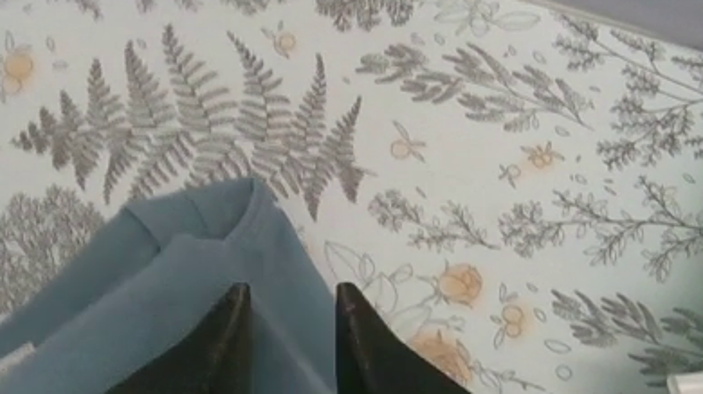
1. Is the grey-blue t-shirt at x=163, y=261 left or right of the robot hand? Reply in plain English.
Easy: left.
